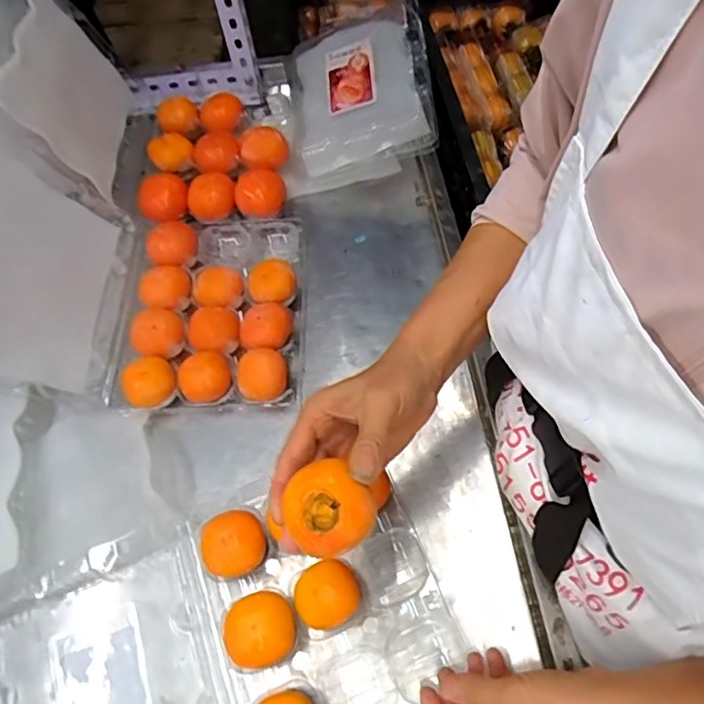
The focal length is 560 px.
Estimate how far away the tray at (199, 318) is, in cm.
56.9
